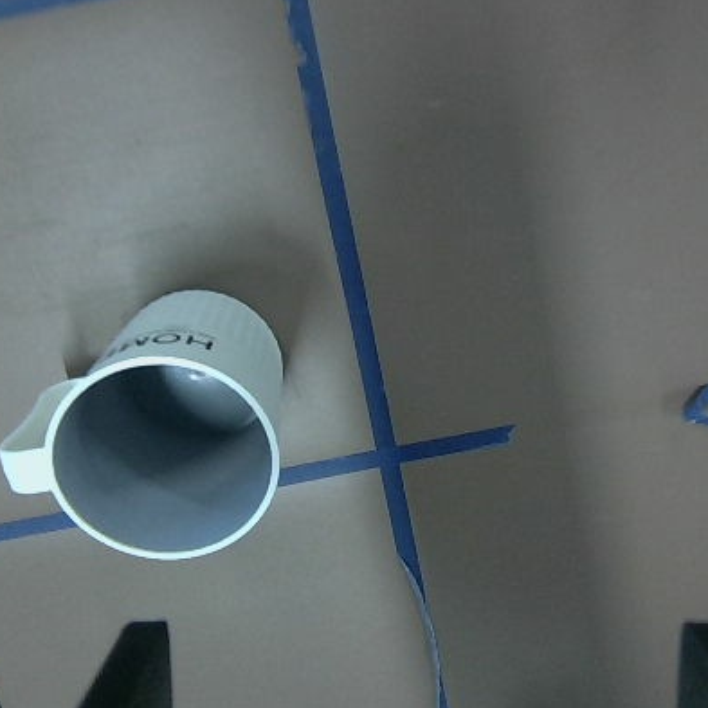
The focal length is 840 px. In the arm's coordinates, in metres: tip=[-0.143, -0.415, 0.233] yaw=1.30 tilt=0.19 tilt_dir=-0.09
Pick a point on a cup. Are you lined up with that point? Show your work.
Cup: at (163, 476)
Going straight down, the gripper lands at: (365, 316)
Error right in the image ≈ -0.091 m
Error up in the image ≈ -0.057 m
Image right, in the arm's axes = (cos(yaw), sin(yaw)) = (cos(1.30), sin(1.30)) = (0.267, 0.964)
Image up, in the arm's axes = (-sin(yaw), cos(yaw)) = (-0.964, 0.267)
Move = error right · image right + error up · image up = -0.091 · (0.267, 0.964) + (-0.057) · (-0.964, 0.267) = (0.031, -0.103) m
Goal = tip + move = (-0.143, -0.415) + (0.031, -0.103) = (-0.112, -0.518) m
Length of the move = √(0.031² + (-0.103)²) = 0.108 m
Lined up (within 0.02 m)? 0.108 ≥ 0.02, so no
